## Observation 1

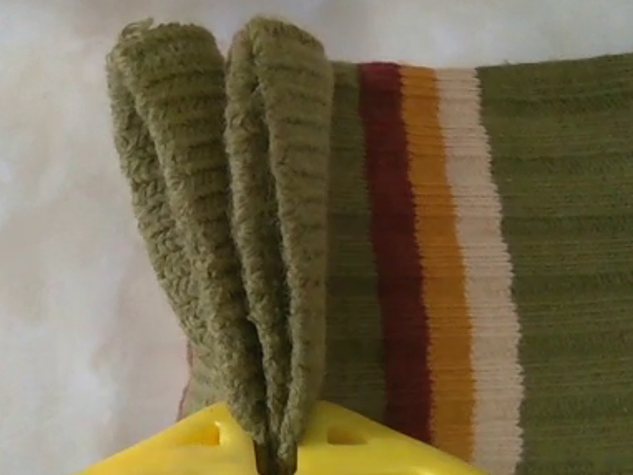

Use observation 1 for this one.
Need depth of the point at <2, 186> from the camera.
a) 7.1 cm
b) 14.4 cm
b
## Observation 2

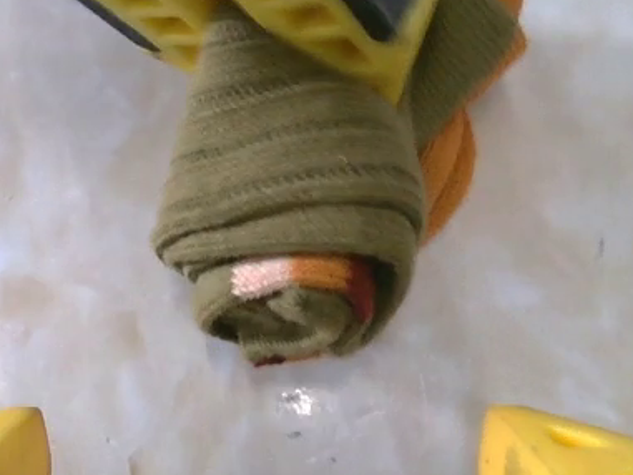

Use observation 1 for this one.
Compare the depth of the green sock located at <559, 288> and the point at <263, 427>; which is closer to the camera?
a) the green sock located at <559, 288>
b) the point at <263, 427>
b
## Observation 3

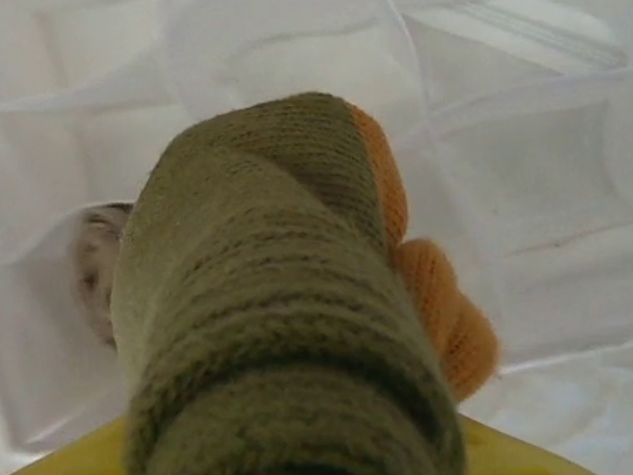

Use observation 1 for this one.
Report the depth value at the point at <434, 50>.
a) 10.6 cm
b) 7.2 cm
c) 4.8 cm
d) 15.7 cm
d
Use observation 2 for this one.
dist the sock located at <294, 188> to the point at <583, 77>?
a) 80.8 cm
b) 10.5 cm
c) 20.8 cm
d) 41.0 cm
b
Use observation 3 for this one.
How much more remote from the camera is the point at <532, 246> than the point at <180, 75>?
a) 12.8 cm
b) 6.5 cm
b
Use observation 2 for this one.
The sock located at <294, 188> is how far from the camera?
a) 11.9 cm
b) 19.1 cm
a
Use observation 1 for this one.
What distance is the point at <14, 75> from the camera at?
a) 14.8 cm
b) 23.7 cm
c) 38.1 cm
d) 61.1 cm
a
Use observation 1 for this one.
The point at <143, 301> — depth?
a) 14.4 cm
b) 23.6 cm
a
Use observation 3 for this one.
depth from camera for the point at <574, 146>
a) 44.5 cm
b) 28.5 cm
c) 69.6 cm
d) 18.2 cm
b
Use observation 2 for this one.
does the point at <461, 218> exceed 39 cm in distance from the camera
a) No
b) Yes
a
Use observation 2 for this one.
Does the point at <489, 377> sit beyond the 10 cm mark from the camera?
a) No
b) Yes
b
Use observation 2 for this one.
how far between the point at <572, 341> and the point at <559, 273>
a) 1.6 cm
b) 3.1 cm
a
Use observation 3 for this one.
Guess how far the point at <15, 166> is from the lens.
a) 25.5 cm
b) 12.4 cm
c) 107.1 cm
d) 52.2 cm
a
